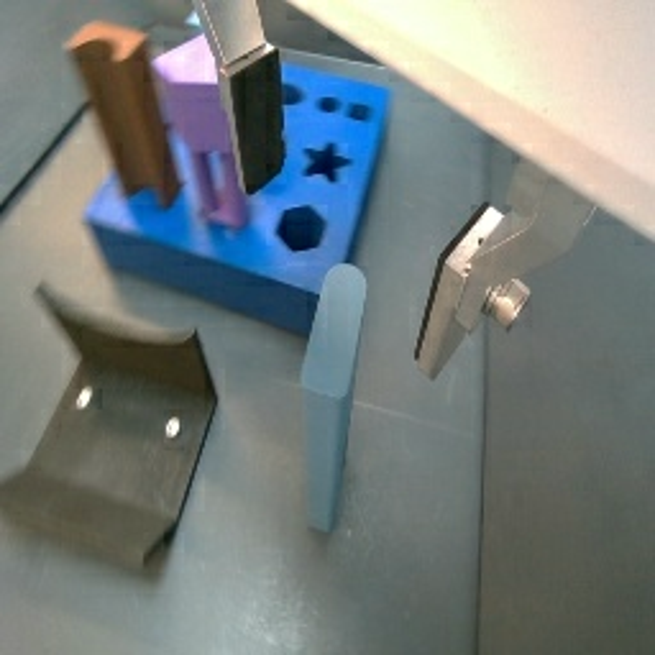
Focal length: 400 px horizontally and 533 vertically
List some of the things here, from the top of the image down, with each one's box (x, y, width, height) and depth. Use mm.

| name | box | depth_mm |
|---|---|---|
| brown peg | [67, 20, 112, 187] | 287 |
| purple peg | [154, 36, 94, 192] | 258 |
| blue block with holes | [87, 64, 302, 271] | 361 |
| black metal bracket | [0, 287, 217, 278] | 289 |

